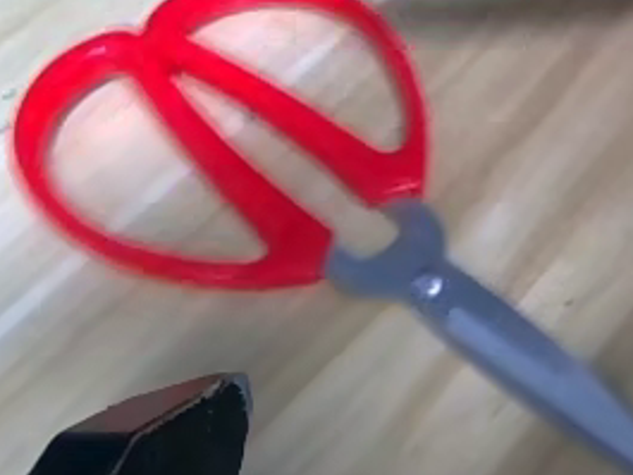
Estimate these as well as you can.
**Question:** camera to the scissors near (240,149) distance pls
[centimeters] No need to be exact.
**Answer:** 22 centimeters.

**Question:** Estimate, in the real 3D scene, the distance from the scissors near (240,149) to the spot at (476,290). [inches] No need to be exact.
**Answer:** 3 inches.

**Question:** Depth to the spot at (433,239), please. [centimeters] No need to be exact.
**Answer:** 20 centimeters.

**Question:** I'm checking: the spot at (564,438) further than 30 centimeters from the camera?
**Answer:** No.

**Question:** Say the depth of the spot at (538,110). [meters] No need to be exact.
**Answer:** 0.23 meters.

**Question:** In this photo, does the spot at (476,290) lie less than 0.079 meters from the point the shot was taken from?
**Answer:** No.

